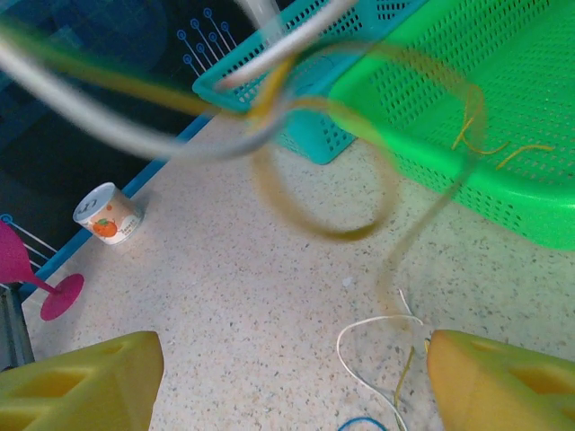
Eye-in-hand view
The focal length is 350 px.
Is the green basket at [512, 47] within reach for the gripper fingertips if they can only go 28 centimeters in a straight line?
No
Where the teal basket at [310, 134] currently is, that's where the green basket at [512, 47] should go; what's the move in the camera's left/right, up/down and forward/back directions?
22 centimeters left, then 10 centimeters down, then 2 centimeters back
